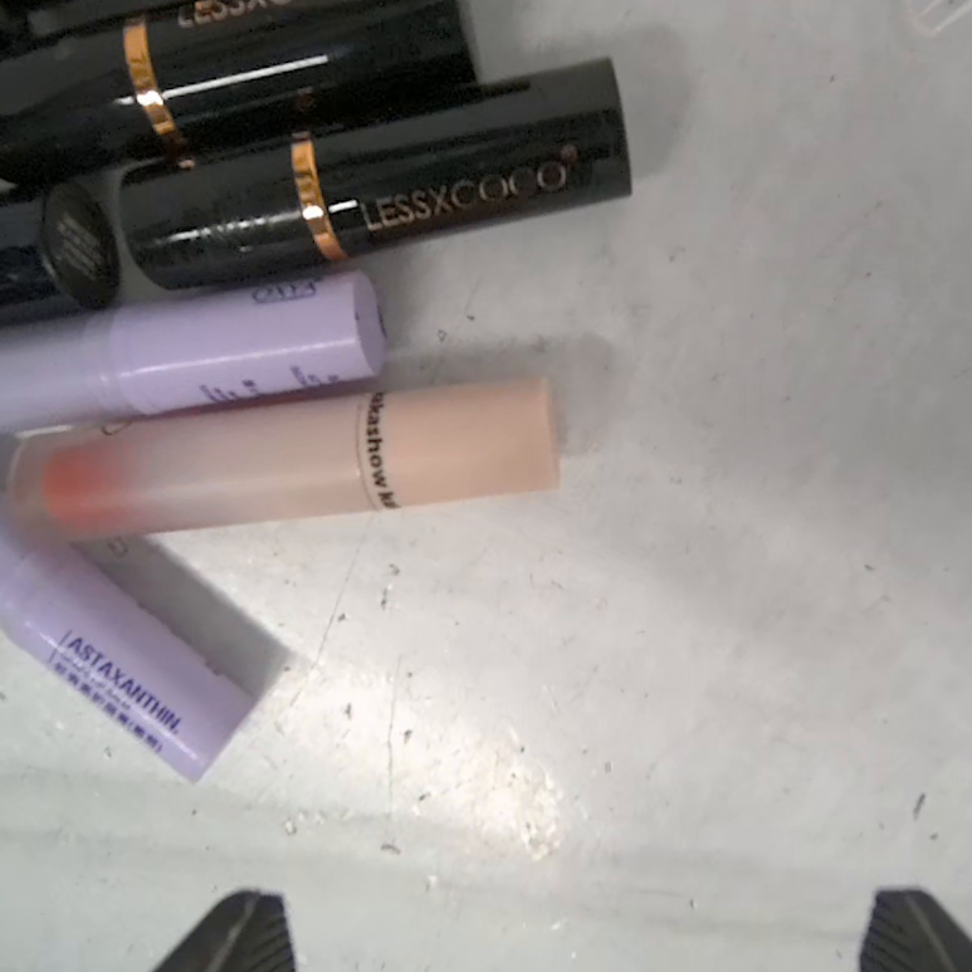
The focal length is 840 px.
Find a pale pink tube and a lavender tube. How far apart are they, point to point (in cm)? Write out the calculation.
Pale pink tube: pixel (370, 452), depth ≈ 13.9 cm
Lavender tube: pixel (43, 594), depth ≈ 14.8 cm
Offset across the image ≈ 6.4 cm
Depth offset = 14.8 - 13.9 = 0.9 cm
Distance = sqrt(offset across the image^2 + depth offset^2) = sqrt(6.4^2 + 0.9^2) = 6.5 cm
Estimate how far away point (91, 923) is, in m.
0.175
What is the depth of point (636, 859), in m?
0.167
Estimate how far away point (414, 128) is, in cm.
12.8
